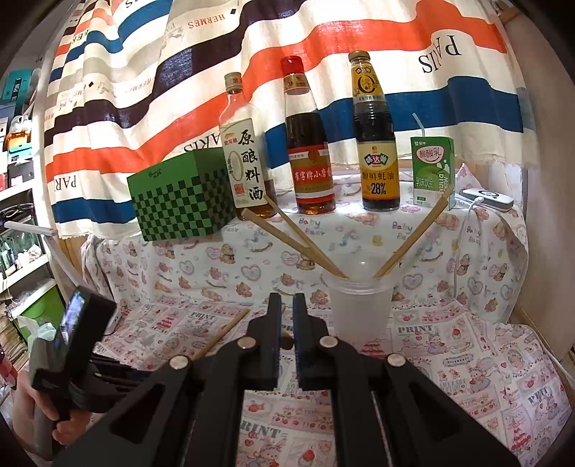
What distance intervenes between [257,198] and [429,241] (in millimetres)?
272

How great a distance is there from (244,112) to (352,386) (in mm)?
351

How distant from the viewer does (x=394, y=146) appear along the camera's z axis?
10.07 inches

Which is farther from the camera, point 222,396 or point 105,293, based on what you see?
point 105,293

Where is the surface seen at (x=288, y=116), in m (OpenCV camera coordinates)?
(0.003, -0.188, 0.291)

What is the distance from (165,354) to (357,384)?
1.065 feet

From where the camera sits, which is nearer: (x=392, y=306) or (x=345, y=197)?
(x=392, y=306)

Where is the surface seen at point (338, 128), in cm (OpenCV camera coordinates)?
(8.0, -17.5, 29.9)

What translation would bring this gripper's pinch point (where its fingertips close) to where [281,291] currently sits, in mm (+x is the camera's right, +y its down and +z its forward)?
(-8, 46, 234)

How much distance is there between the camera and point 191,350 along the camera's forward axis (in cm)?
27.9

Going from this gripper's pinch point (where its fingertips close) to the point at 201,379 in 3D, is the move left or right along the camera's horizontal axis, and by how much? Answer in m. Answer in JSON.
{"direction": "left", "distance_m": 0.031}

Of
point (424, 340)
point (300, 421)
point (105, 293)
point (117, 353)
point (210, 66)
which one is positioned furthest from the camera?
point (105, 293)

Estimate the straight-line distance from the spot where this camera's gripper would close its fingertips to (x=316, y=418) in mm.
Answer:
147

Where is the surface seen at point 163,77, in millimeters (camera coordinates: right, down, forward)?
(-230, -308, 276)

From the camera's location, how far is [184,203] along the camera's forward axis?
0.31 metres

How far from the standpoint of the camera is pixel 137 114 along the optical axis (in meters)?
0.35

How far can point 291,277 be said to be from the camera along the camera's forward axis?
1.139ft

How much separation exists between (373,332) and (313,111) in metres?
0.32

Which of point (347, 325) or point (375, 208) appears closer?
point (347, 325)

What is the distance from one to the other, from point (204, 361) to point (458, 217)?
1.128ft

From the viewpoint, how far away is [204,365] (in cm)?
6.8

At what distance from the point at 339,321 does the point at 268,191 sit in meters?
0.22

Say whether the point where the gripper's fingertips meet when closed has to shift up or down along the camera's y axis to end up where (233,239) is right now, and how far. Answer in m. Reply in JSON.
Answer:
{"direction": "up", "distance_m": 0.041}

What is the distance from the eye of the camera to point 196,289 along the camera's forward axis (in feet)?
1.33

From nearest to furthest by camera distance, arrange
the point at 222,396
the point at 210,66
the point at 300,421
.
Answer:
the point at 222,396, the point at 300,421, the point at 210,66

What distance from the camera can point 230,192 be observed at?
1.218 feet

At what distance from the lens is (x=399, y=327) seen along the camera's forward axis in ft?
0.87
